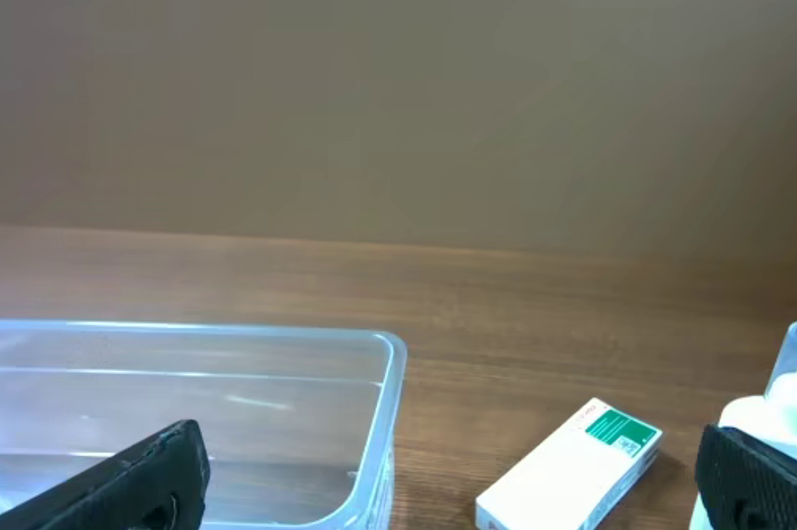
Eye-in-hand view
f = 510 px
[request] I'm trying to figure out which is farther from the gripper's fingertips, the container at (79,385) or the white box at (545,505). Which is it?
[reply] the container
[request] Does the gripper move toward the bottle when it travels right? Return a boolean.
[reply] true
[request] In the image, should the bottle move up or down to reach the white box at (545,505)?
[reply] down
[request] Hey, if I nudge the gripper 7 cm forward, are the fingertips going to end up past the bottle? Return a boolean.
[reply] false
